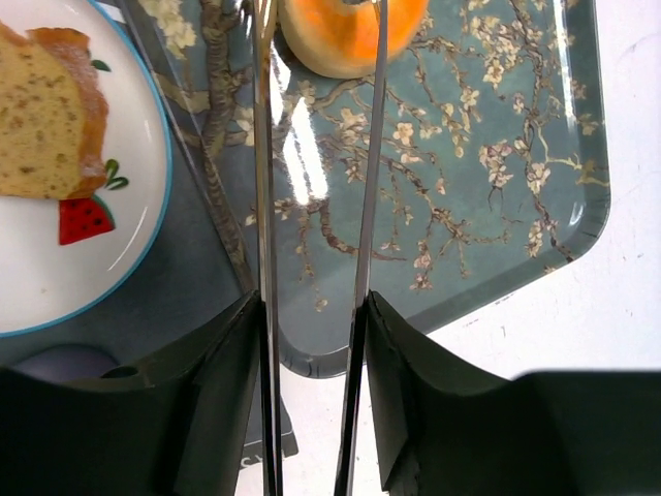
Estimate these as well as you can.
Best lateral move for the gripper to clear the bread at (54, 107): right.
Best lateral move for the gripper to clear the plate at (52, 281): right.
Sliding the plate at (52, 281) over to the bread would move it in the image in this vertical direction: up.
